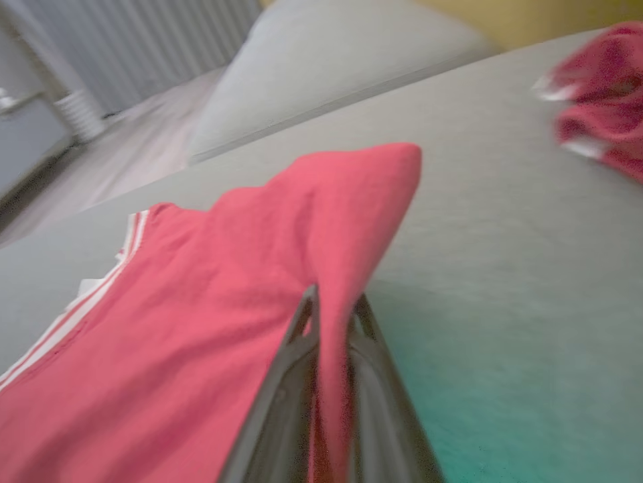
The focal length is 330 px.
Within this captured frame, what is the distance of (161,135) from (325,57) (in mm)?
1896

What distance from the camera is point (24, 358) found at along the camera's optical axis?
201 mm

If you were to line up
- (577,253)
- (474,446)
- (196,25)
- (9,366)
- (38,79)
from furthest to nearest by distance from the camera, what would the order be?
(196,25) > (38,79) > (9,366) > (577,253) > (474,446)

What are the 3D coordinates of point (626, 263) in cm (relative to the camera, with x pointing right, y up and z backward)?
(12.7, -0.9, -13.0)

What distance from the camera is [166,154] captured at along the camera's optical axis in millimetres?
1816

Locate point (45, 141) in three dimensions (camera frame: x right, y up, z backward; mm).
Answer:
(-1920, 693, -2348)

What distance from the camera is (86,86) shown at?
3.382 m

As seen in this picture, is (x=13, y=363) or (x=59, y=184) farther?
(x=59, y=184)

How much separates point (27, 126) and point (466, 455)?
9.997 feet

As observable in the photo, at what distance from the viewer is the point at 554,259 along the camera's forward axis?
5.58 inches

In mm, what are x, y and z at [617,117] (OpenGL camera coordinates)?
(148, 63, -162)

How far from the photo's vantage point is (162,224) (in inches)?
9.29

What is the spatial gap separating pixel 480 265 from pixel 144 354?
6.35 inches

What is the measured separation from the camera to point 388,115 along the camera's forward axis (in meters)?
0.306

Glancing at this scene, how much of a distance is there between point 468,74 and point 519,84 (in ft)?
0.217

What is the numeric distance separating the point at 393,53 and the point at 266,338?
21.09 inches

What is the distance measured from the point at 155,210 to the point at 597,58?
0.284 meters

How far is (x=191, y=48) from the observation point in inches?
127.73

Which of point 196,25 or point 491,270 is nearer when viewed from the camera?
point 491,270

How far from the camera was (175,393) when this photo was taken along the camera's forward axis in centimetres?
13.2

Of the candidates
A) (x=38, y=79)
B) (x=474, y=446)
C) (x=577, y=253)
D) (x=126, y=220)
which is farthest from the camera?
(x=38, y=79)

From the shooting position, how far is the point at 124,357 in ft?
0.505

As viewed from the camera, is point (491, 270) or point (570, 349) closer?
point (570, 349)
